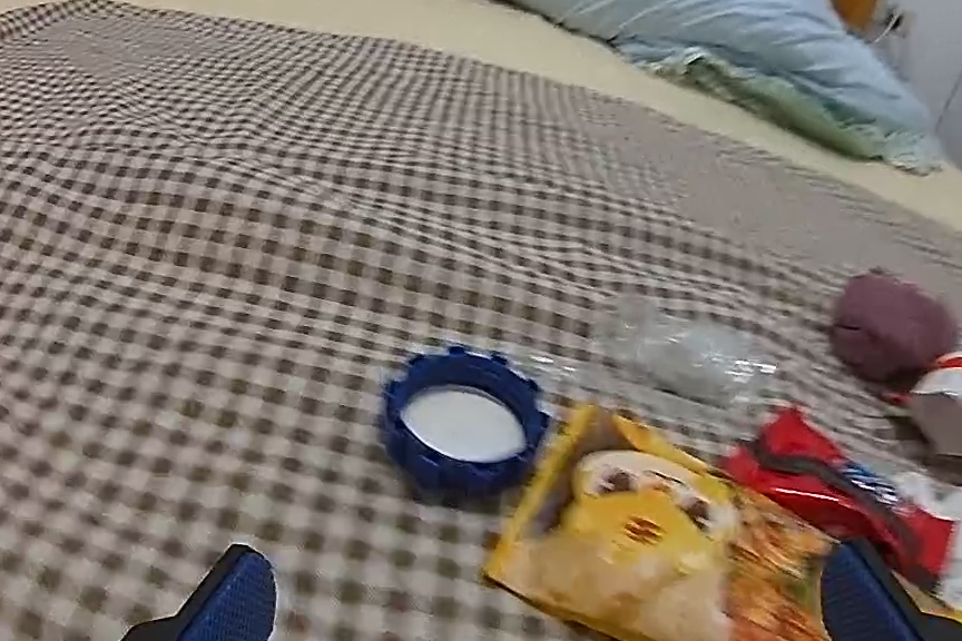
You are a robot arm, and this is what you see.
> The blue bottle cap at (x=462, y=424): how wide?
Approx. 53 mm
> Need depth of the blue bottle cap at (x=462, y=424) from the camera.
Approx. 218 mm
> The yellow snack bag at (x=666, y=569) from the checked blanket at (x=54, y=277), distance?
Approx. 254 mm
